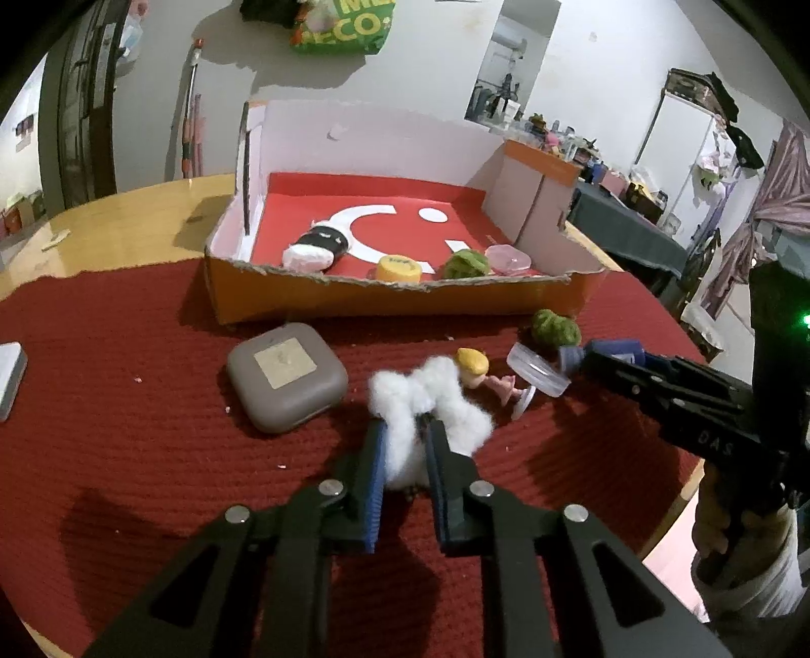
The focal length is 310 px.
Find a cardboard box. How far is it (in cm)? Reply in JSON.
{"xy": [383, 147], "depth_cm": 27.6}
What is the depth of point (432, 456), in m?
0.10
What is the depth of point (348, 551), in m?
0.06
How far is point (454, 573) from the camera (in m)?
0.10
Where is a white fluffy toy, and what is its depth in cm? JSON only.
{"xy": [431, 389], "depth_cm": 13.2}
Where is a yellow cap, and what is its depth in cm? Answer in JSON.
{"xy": [392, 268], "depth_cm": 18.8}
